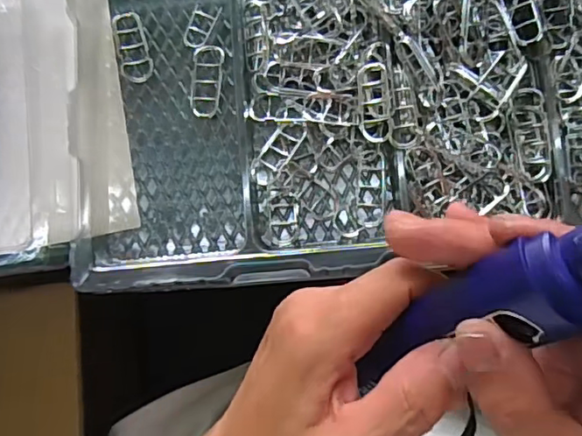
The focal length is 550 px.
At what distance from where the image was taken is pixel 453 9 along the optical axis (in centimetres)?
35.6

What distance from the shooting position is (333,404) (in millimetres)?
223

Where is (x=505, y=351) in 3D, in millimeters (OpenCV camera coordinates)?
(74, 45, 192)

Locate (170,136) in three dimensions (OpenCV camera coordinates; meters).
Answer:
(-0.086, -0.060, 0.395)

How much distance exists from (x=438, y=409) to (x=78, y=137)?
30.0cm

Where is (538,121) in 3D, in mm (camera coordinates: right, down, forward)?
(167, -66, 359)

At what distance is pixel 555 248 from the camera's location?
177 millimetres

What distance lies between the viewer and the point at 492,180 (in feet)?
1.189

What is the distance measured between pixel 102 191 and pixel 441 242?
269 mm

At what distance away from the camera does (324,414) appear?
0.730 feet

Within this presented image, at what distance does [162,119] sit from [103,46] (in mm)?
71

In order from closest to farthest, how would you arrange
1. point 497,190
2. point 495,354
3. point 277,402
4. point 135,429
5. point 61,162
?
point 495,354
point 277,402
point 497,190
point 61,162
point 135,429

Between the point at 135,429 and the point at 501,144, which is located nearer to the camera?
the point at 501,144

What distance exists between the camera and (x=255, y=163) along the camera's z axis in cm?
37.6

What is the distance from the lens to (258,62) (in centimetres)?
38.6

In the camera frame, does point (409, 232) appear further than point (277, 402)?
No

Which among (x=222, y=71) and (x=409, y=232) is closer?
(x=409, y=232)

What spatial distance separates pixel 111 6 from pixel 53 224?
0.167m

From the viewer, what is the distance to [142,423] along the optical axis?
50.2 centimetres

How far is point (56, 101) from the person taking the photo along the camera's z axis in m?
0.404

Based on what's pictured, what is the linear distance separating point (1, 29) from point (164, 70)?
0.423 ft

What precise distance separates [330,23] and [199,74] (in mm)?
102

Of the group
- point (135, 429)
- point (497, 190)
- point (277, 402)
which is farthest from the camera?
point (135, 429)
